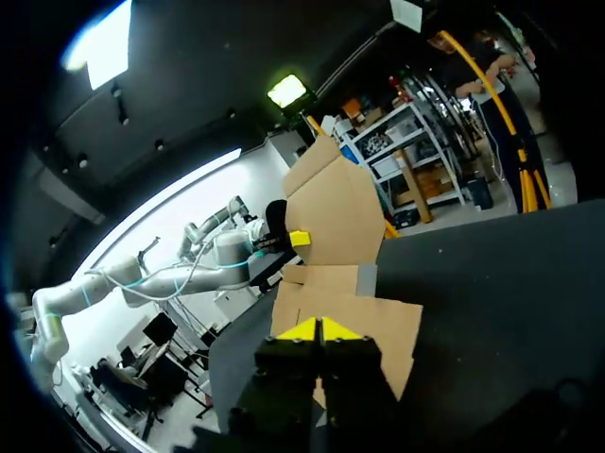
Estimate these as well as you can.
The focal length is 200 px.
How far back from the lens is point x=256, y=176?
137.0 inches or so.

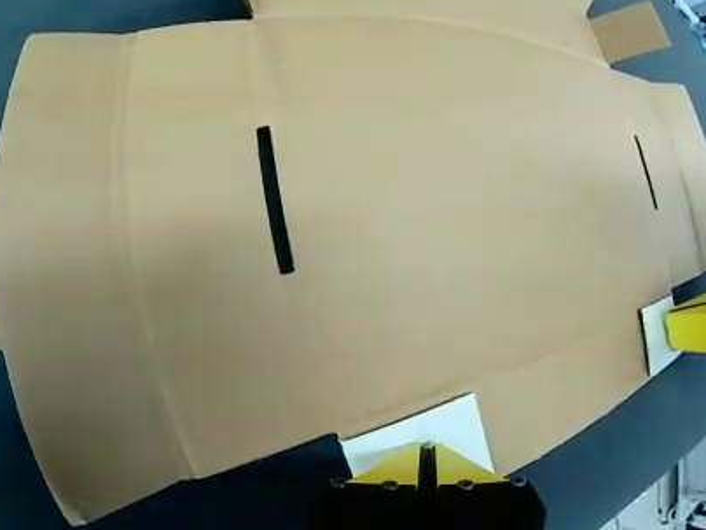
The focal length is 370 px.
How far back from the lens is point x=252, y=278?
3.9 inches or so.

